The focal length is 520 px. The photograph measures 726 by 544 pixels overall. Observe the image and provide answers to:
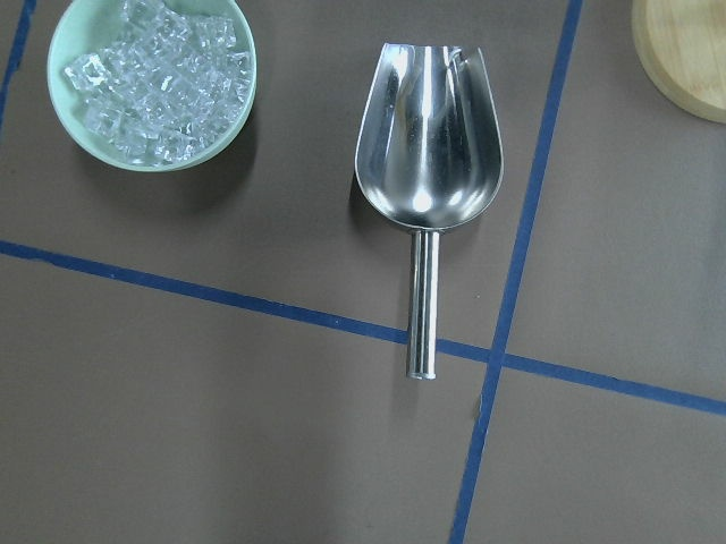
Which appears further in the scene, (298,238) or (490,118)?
(298,238)

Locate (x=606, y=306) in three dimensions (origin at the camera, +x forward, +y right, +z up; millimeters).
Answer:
(383, 177, -27)

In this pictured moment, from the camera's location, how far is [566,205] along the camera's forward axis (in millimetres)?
385

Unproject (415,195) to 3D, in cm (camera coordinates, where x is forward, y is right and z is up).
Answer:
(36.5, 3.6, 5.2)

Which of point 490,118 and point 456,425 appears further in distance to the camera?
point 456,425

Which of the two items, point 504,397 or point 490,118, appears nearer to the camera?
point 490,118

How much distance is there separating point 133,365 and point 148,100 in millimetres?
189

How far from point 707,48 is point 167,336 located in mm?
444

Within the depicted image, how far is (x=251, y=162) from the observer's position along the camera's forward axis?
390 millimetres

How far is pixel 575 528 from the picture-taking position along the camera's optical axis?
37.8cm

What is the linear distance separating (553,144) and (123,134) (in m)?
0.302

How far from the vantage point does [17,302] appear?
389mm

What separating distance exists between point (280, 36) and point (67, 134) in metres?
0.176

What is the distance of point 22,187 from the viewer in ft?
1.284

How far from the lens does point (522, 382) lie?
382mm

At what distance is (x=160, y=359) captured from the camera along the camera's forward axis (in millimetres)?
386

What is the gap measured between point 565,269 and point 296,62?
25.1 cm

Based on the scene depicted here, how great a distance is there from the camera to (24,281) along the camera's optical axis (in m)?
0.389

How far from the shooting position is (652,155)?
0.385 meters

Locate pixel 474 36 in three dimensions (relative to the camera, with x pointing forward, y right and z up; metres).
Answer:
(0.390, 0.082, 0.174)

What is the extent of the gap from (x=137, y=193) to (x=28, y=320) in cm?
12.4
